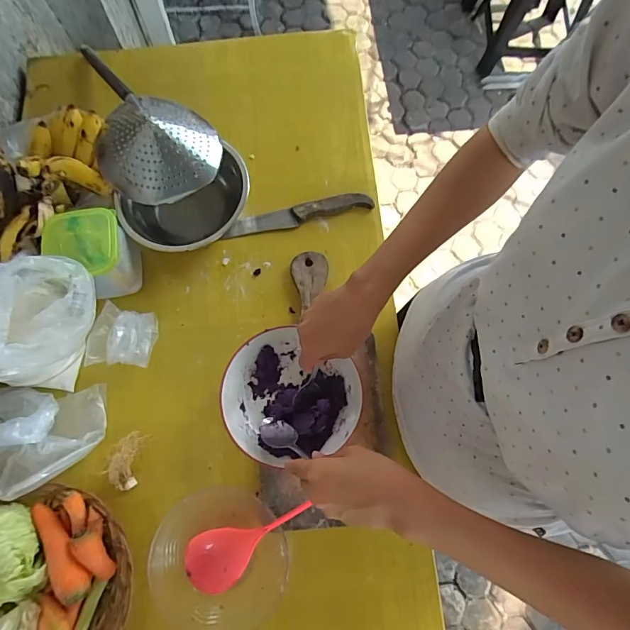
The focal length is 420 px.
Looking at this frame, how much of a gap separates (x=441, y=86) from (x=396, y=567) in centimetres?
172.6

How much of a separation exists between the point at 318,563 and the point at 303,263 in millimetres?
402

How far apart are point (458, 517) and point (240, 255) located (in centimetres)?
46.2

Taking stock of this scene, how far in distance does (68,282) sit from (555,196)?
520 mm

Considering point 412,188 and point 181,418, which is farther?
point 412,188

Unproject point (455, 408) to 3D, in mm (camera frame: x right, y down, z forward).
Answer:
(133, 89, 399)

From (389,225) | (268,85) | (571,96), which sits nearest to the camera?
(571,96)

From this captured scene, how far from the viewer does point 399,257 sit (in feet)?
1.327

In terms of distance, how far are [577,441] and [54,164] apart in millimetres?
669

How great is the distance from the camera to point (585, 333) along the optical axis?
23.8 centimetres

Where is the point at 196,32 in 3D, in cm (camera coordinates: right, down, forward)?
(-49.4, -117.5, 174.6)

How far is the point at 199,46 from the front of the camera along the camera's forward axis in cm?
74.3

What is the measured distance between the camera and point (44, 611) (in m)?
0.475

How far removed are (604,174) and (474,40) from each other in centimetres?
190.3

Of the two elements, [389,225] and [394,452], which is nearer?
[394,452]

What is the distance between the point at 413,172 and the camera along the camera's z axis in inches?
61.60

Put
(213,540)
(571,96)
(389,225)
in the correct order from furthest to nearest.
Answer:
(389,225) → (213,540) → (571,96)

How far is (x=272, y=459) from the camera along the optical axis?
50.6cm

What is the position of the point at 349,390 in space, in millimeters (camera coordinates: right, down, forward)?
(45, 98, 544)

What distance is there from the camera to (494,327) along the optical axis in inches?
12.81

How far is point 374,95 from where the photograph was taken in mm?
1656

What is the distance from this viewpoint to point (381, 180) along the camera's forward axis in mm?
1554

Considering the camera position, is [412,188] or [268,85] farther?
[412,188]
